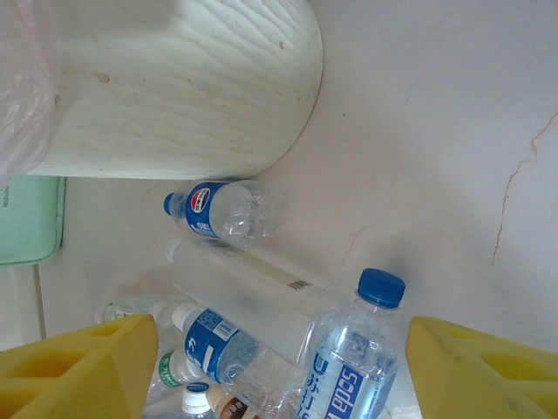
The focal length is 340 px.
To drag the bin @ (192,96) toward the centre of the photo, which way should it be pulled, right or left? right
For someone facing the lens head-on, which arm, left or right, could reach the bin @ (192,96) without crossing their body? right
